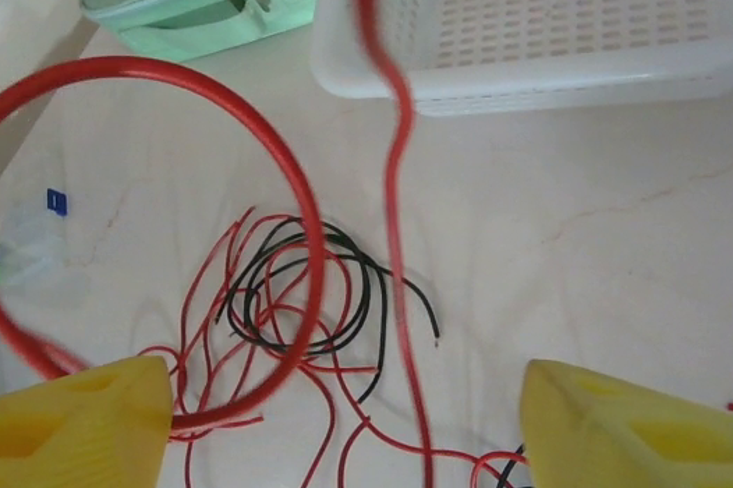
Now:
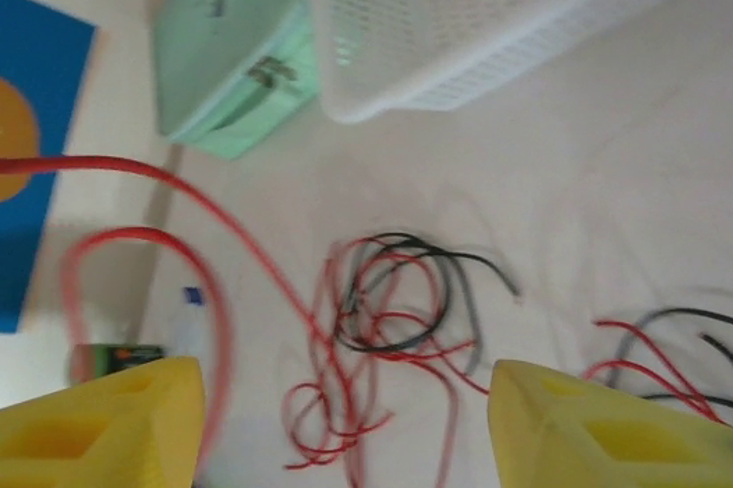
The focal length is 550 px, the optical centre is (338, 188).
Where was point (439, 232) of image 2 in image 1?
[373, 239]
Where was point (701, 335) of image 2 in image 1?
hidden
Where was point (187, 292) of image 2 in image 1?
[51, 195]
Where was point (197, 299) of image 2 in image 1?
[60, 207]
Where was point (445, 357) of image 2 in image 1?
[339, 375]
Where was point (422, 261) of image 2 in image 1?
[346, 264]
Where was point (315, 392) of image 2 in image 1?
[174, 361]
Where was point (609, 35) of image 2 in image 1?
[622, 110]
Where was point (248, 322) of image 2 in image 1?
[116, 256]
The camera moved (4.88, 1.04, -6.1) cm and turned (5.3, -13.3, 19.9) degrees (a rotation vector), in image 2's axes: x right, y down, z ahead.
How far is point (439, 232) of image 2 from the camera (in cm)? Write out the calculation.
Match in image 1: (373, 239)
Lens distortion: small
With the camera's turn undone = (373, 239) rotated by (-5.3, 13.3, -19.9) degrees = (530, 255)
Disparity in x = 530 - 439 = 91 px
Pixels from centre = 530 - 338 = 192 px
Depth = (focal length * move right - pixels from centre * move ahead) / disparity = (550 * 4.88 - 192 * (-6.1)) / 91 = (2684 - (-1171.2)) / 91 = 3855.2 / 91 = 42.4 cm
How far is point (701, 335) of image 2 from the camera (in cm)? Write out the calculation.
Match in image 1: hidden, so can't triangulate
Depth ≈ 28.6 cm
